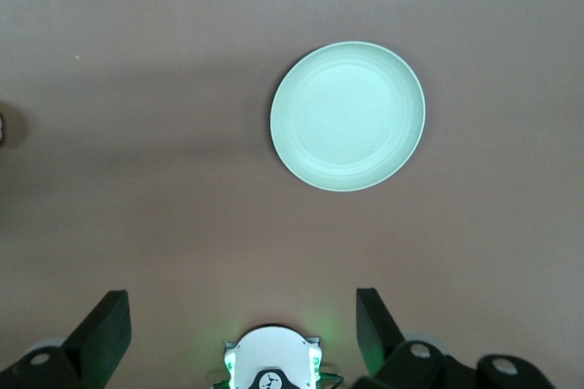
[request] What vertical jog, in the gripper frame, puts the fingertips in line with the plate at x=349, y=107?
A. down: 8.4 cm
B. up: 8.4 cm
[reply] B
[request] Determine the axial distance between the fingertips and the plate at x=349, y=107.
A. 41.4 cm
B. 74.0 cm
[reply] A
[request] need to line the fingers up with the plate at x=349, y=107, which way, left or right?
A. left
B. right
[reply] B
